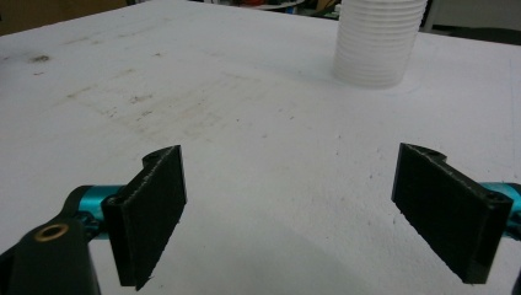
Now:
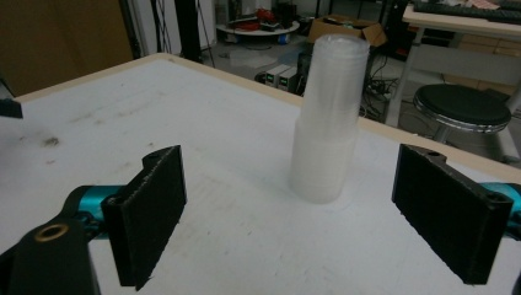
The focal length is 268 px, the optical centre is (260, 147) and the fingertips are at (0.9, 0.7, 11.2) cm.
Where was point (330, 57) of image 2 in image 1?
out of view
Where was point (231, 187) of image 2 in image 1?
[260, 81]
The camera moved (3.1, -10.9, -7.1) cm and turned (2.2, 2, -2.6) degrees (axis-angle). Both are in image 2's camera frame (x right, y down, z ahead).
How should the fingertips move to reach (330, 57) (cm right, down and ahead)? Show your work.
Match in image 1: out of view, so can't triangulate
Depth ≈ 23.6 cm
Right of the camera = (x - centre x) × depth / focal length = (330 - 260) × 23.6 / 268 = 6.2 cm
Down from the camera = (y - centre y) × depth / focal length = (57 - 147) × 23.6 / 268 = -7.9 cm
Offset = (right, down, depth) - fingertips = (6.2, -7.9, 23.6) - (0.9, 0.7, 11.2) = (5.3, -8.6, 12.4) cm
Between the fingers? no
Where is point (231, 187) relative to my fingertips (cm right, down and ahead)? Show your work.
Match in image 1: (260, 81)
Lens distortion: small
Without the rotation = (260, 81) rotated by (-2.2, -2, 2.6) degrees = (253, 92)
Disparity in y = 92 - 187 = -95 px
Pixels from centre = 92 - 147 = -55 px
Depth = (focal length × move down - pixels from centre × move ahead) / disparity = (268 × (-10.9) - (-55) × (-7.1)) / (-95) = (-2921.2 - 390.5) / (-95) = -3311.7 / (-95) = 34.9 cm
Right of the camera = (x - centre x) × depth / focal length = (231 - 260) × 34.9 / 268 = -3.8 cm
Down from the camera = (y - centre y) × depth / focal length = (187 - 147) × 34.9 / 268 = 5.2 cm
Offset = (right, down, depth) - fingertips = (-3.8, 5.2, 34.9) - (0.9, 0.7, 11.2) = (-4.7, 4.5, 23.7) cm
Between the fingers? no
